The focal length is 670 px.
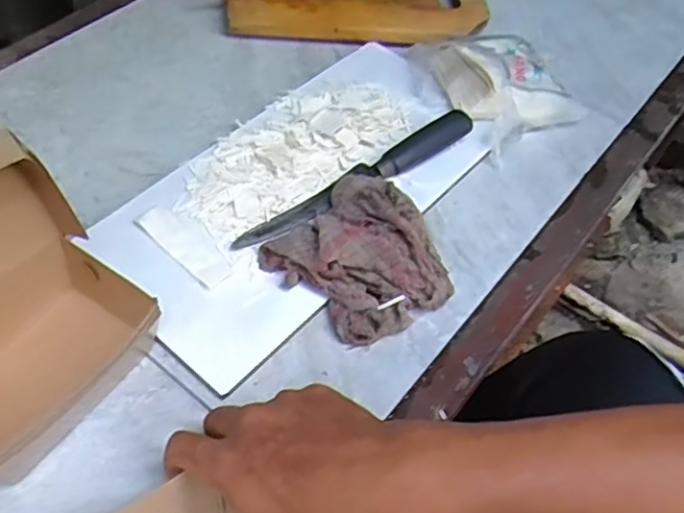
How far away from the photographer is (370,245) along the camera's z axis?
0.508 meters

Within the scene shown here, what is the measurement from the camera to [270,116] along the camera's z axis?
0.623 m

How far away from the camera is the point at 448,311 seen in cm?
53.1

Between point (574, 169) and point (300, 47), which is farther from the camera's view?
point (300, 47)

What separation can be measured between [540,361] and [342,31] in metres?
0.425

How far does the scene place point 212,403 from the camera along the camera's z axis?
18.11 inches

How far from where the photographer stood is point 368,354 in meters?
0.500

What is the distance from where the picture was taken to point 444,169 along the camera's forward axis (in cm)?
60.9

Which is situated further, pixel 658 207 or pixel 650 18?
pixel 658 207

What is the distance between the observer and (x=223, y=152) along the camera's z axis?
0.590m

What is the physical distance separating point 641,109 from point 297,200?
408 mm

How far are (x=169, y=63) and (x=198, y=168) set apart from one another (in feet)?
0.499

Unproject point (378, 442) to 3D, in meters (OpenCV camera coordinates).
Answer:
(0.018, 0.092, 0.333)

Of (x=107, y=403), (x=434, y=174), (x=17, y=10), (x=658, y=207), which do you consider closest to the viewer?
(x=107, y=403)

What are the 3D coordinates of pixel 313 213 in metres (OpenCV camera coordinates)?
(-0.024, -0.035, 0.550)

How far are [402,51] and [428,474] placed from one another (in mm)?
501

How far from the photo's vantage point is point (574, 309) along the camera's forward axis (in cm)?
135.4

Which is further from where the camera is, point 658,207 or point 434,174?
point 658,207

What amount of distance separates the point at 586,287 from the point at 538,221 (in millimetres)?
893

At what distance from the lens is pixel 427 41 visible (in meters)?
0.706

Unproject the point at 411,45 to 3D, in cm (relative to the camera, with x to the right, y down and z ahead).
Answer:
(7.3, -22.2, 70.7)

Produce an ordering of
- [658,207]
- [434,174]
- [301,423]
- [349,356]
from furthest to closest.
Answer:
[658,207], [434,174], [349,356], [301,423]

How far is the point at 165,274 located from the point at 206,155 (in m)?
0.132
